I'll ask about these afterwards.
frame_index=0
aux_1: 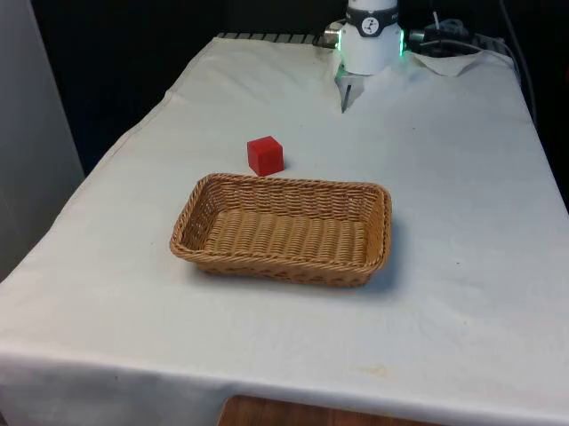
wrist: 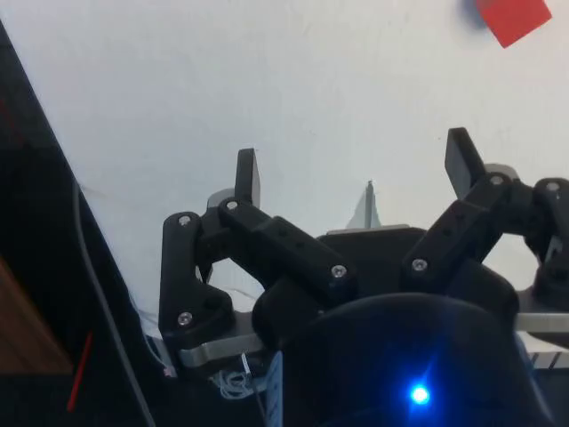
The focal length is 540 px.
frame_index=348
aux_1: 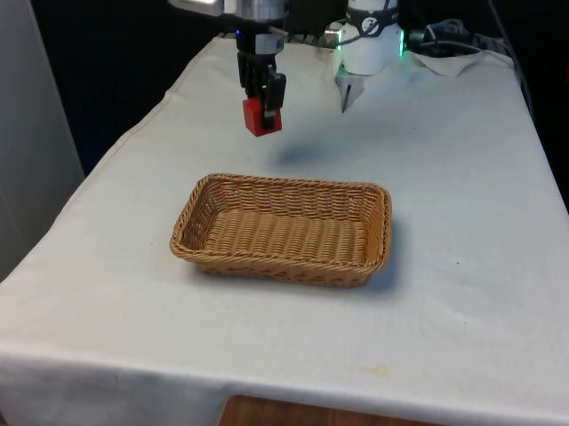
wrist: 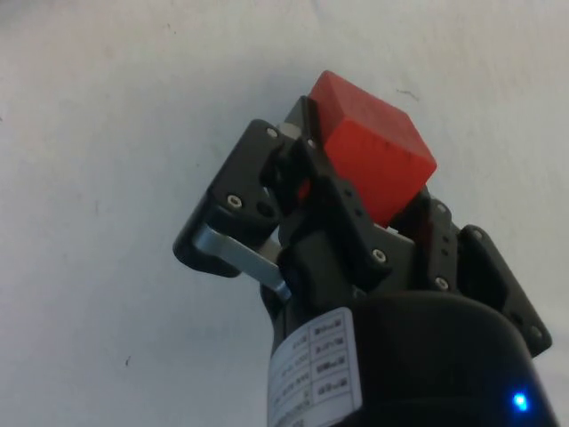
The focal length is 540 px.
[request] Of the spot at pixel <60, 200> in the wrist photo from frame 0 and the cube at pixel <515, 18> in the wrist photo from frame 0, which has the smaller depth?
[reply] the cube at pixel <515, 18> in the wrist photo from frame 0
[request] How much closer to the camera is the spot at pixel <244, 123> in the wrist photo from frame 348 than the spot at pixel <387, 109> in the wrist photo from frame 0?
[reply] 26.7 centimeters
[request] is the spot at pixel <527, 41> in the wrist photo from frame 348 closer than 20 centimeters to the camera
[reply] no
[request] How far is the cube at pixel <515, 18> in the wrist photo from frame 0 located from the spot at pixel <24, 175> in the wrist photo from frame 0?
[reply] 143.4 centimeters
